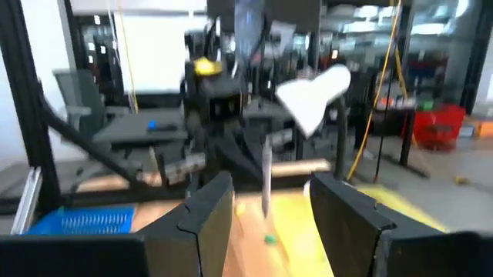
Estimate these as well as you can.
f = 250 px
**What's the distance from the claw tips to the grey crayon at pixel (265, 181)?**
14.7 centimetres in a straight line.

